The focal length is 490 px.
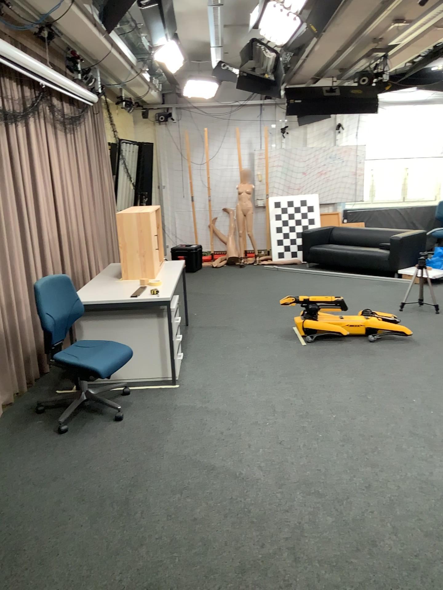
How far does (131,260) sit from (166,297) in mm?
673

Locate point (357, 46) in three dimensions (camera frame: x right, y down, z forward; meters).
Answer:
(1.33, -2.36, 4.77)

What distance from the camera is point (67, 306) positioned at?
3475 millimetres

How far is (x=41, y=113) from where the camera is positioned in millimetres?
4246

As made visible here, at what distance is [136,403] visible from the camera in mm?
3594

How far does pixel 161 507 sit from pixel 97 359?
1.22 meters

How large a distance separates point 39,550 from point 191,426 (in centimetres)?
125

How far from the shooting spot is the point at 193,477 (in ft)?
8.83

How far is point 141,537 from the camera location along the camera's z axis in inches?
88.7

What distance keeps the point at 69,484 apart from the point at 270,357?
220 centimetres

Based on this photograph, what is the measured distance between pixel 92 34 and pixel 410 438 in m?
3.99

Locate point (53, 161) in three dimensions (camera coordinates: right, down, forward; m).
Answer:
(-1.54, -1.17, 4.50)

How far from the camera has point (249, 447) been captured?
2.97m

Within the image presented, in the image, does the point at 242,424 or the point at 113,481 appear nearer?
the point at 113,481

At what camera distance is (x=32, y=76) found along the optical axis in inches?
144

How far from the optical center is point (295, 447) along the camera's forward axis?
9.67 feet

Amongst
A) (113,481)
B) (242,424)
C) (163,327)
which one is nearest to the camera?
(113,481)

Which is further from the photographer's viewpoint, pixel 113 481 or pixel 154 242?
pixel 154 242

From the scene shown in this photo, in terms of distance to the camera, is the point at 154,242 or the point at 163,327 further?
the point at 154,242

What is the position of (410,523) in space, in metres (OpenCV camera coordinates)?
(0.88, 1.09, 2.28)

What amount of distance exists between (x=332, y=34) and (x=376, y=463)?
3559 millimetres

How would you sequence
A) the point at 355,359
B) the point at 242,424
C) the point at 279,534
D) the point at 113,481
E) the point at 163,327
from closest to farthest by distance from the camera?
the point at 279,534 → the point at 113,481 → the point at 242,424 → the point at 163,327 → the point at 355,359

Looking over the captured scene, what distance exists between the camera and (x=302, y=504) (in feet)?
7.97
